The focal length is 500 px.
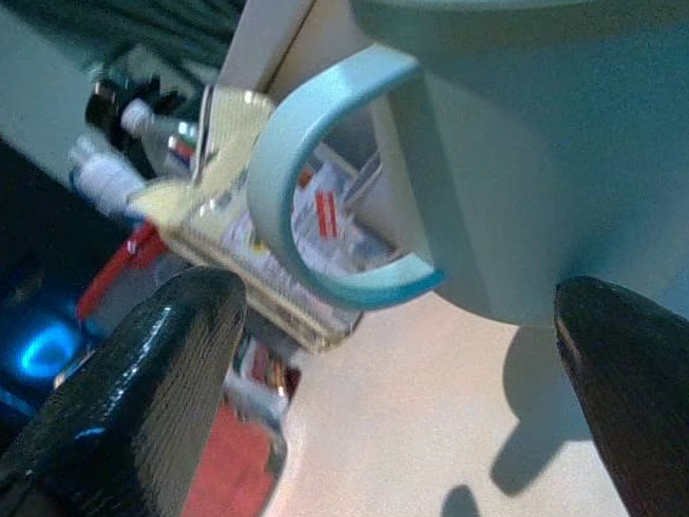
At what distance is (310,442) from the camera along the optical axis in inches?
14.81

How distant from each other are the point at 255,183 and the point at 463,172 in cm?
3.9

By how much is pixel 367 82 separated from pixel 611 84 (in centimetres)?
3.8

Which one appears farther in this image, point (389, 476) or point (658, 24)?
point (389, 476)

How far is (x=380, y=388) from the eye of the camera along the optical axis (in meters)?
0.334

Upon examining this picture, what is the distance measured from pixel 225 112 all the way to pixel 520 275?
1.401 ft

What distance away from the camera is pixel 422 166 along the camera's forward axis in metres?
0.098

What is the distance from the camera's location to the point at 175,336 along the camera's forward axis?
2.95 inches

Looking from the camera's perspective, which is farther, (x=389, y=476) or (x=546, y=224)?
(x=389, y=476)

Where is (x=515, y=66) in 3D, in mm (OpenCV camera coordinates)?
(26, -29, 72)

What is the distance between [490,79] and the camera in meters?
0.075

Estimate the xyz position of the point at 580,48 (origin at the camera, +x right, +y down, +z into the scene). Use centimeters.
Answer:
(3.4, -3.0, 6.9)

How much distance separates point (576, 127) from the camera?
0.079m

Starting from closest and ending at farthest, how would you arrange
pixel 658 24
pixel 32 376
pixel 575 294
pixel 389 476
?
pixel 658 24 → pixel 575 294 → pixel 389 476 → pixel 32 376

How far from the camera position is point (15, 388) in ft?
1.748

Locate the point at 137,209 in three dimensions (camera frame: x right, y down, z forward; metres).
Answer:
(-0.182, -0.043, 0.437)

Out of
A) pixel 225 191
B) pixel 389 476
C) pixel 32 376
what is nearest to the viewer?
pixel 389 476

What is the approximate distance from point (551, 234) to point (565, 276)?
0.013 meters

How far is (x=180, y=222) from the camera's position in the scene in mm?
417

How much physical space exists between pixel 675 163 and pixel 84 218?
25.46 inches

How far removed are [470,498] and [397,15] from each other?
0.608ft

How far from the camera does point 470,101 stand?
80 mm
